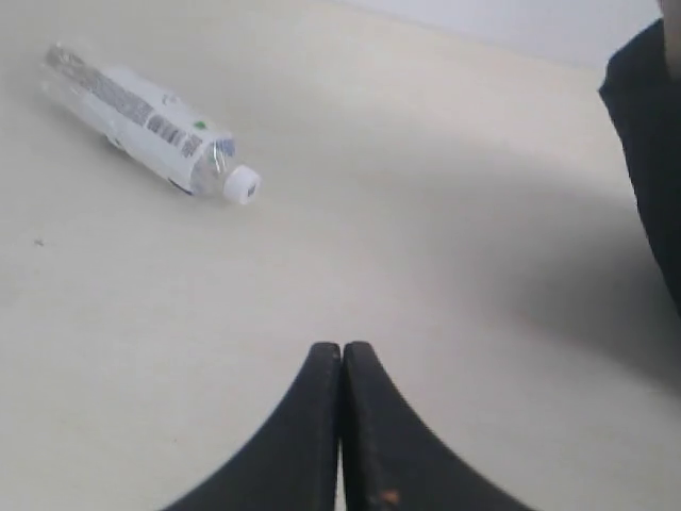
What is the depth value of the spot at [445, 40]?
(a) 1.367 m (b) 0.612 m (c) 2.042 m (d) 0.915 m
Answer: b
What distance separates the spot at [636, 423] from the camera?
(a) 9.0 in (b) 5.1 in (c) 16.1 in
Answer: c
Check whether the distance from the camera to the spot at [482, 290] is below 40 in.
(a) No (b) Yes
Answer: b
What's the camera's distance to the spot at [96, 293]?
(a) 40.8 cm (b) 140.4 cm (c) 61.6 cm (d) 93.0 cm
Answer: a
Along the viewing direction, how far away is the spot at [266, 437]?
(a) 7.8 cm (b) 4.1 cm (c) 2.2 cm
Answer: a
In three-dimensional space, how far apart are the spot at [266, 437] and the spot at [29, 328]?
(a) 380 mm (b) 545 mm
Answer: a
